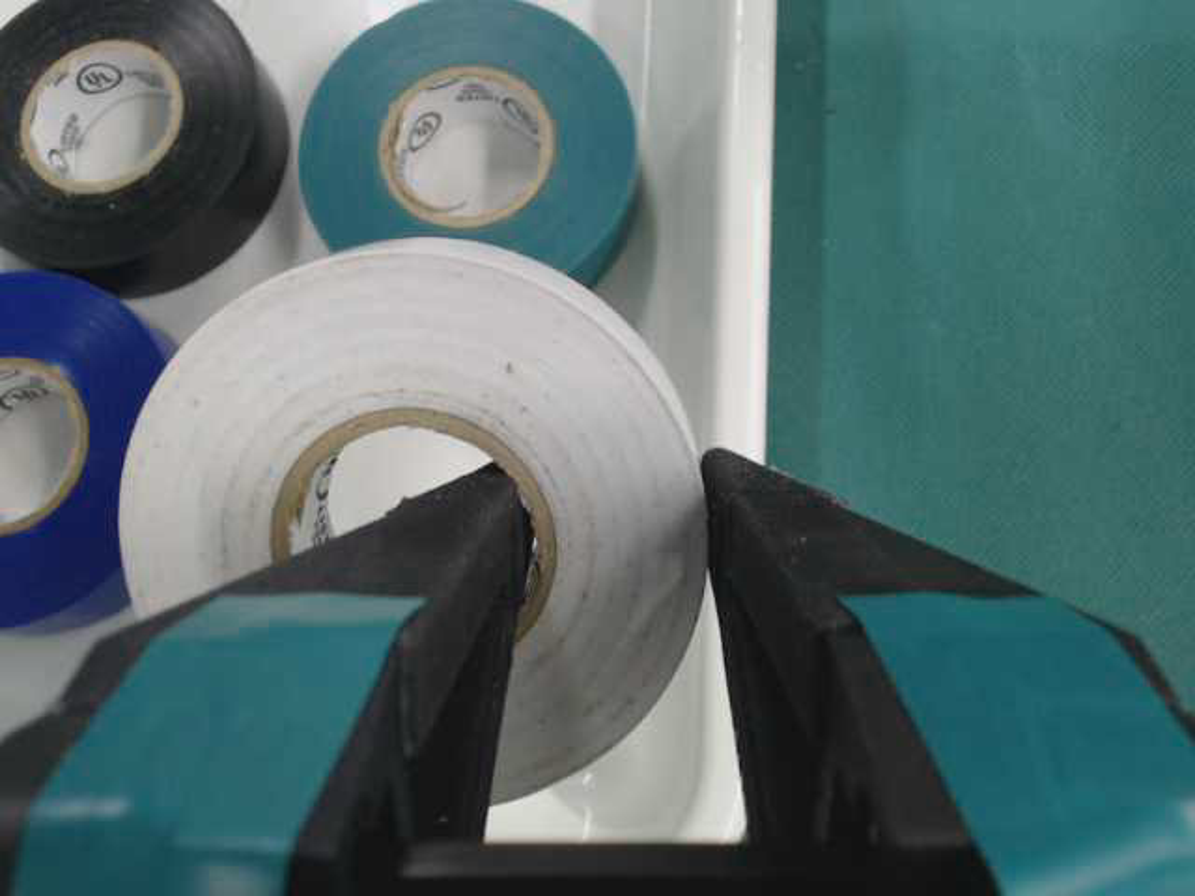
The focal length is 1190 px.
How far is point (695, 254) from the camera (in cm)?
23.3
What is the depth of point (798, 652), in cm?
10.3
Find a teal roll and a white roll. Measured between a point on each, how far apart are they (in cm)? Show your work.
Teal roll: at (396, 167), depth ≈ 25.1 cm
White roll: at (458, 336), depth ≈ 12.6 cm
Offset in the image plane ≈ 5.3 cm
Depth offset = 25.1 − 12.6 = 12.5 cm
Straight-line distance = √(offset in the image plane² + depth offset²) = √(5.3² + 12.5²) = 13.6 cm
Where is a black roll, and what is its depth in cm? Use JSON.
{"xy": [139, 238], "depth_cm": 25.4}
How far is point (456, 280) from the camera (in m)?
0.126
